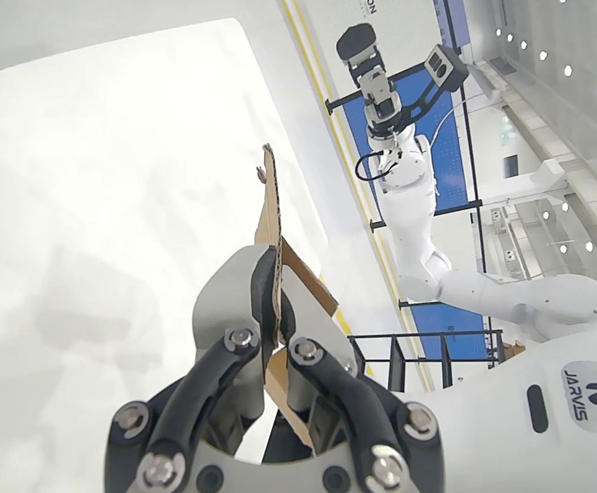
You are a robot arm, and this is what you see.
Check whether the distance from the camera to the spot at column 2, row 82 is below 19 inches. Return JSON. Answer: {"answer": true}
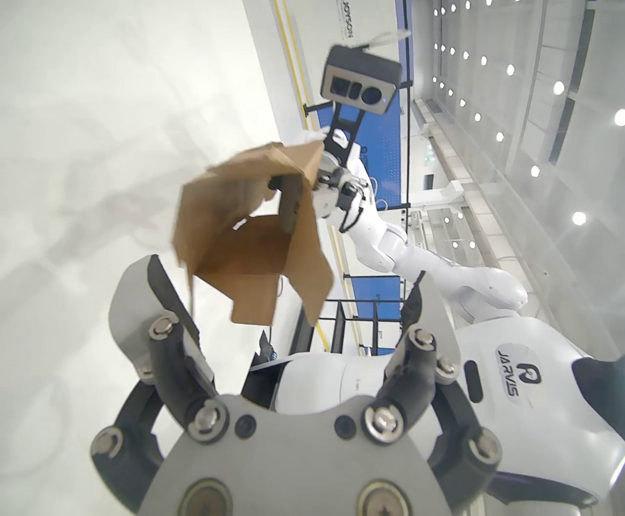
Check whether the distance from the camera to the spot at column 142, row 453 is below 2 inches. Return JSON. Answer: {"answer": false}
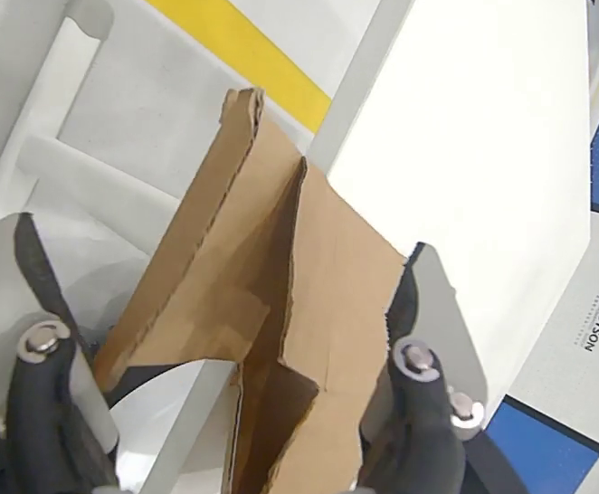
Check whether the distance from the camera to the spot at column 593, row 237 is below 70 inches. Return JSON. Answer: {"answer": false}
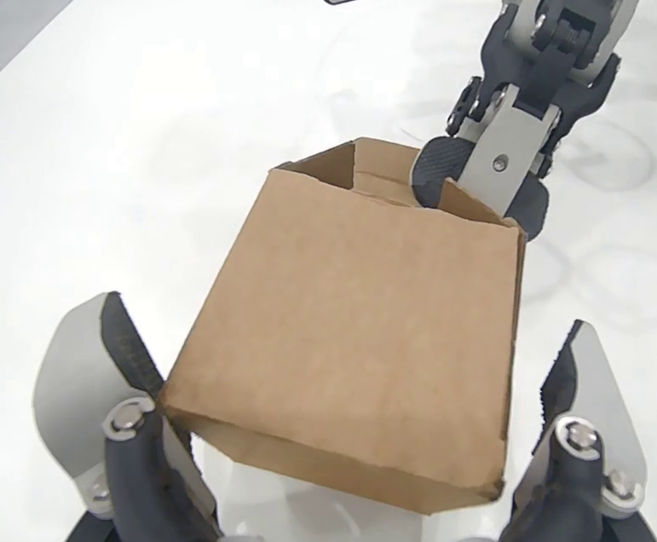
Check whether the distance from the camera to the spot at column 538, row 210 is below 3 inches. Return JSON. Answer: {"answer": false}
